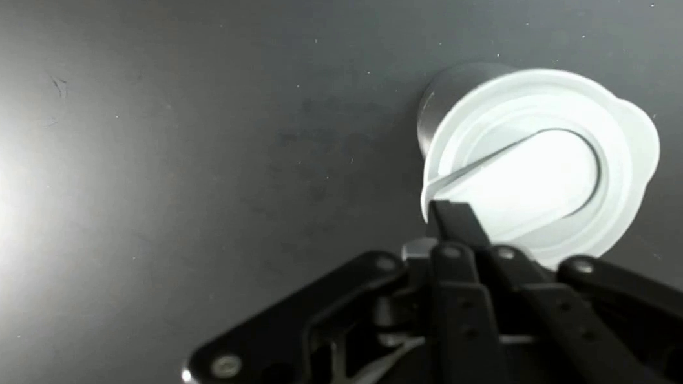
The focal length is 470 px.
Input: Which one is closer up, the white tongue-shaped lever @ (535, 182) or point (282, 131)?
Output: The white tongue-shaped lever @ (535, 182)
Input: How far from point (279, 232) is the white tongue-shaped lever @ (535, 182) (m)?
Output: 0.329 metres
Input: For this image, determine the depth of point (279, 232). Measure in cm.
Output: 47.7 centimetres
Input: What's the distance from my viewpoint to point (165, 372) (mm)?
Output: 544 millimetres
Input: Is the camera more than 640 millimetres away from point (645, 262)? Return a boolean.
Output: False
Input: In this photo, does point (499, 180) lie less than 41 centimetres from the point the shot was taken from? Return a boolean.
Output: True
